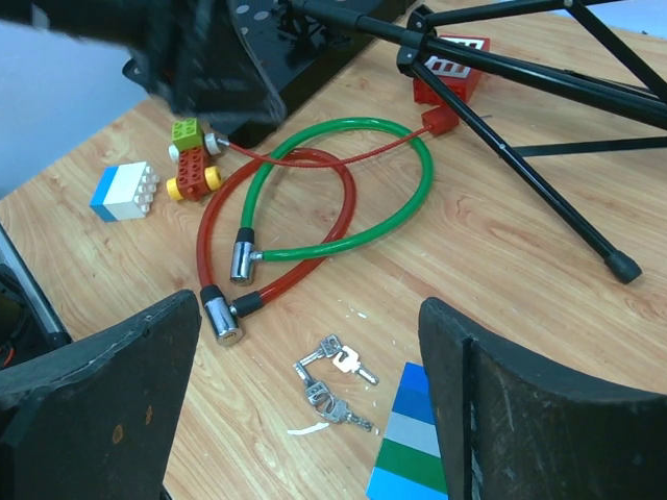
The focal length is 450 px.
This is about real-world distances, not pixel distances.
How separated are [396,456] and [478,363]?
24.5 centimetres

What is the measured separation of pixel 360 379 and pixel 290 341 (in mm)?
73

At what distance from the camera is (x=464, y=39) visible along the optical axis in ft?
1.795

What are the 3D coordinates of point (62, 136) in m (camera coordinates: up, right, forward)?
(0.179, -0.430, 0.694)

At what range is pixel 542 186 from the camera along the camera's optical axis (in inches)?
15.80

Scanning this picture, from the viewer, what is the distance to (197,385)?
39.4 centimetres

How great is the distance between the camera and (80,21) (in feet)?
0.810

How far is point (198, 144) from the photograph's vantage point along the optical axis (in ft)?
1.780

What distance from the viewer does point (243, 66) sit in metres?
0.290

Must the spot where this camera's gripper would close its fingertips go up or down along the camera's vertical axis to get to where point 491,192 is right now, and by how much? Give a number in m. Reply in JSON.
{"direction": "up", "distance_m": 0.075}

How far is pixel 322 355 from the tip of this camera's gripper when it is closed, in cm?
24.7

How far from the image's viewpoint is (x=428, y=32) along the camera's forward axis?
1.574 feet

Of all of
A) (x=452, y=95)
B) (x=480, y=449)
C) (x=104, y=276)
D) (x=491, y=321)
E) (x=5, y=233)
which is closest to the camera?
(x=480, y=449)

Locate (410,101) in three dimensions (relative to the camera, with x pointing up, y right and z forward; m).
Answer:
(0.184, 0.095, 0.556)

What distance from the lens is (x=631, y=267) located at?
35.9 centimetres

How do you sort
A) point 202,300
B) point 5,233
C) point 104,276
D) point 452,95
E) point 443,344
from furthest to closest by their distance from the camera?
1. point 5,233
2. point 104,276
3. point 452,95
4. point 202,300
5. point 443,344

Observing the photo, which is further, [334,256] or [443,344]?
[334,256]

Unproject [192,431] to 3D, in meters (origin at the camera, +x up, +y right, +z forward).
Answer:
(-0.152, -0.118, 0.371)

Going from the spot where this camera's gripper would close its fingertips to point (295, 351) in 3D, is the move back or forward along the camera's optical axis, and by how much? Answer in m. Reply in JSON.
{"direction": "forward", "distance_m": 0.246}

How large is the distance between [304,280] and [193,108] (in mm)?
204

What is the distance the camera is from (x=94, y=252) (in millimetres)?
516

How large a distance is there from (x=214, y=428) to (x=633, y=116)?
17.45 inches

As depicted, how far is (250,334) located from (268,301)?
3.6 cm

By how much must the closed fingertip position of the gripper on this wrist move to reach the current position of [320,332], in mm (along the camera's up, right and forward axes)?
(-57, -3, 252)

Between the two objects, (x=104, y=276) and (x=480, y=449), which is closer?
(x=480, y=449)

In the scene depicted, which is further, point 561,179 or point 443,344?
point 561,179

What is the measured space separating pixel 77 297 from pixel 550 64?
61.6 cm
